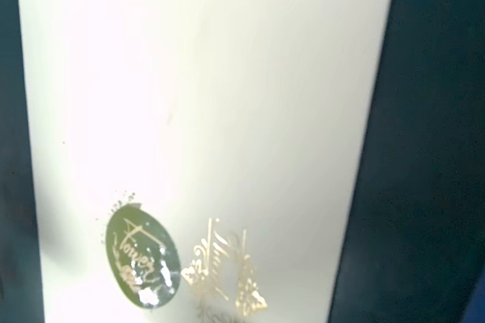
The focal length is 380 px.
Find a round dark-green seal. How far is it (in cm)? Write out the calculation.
Pixel: (142, 254)
Edges: (120, 208), (164, 304)
Apparent size = √((164 − 120)² + (304 − 208)²) = 106 px
True size ≈ 3.1 cm
Depth = focal length × true size / apparent size = 380 × 3.1 / 106 = 11.1 cm
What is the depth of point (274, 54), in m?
0.080
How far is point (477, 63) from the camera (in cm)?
6.2
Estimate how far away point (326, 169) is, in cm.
7.9
